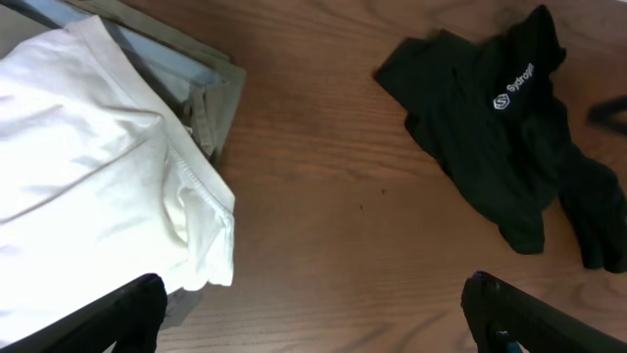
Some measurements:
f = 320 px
> am i left of the white garment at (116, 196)
no
> Along the gripper's forward direction, how far do the fingertips have left to the white garment?
around 12.1 cm
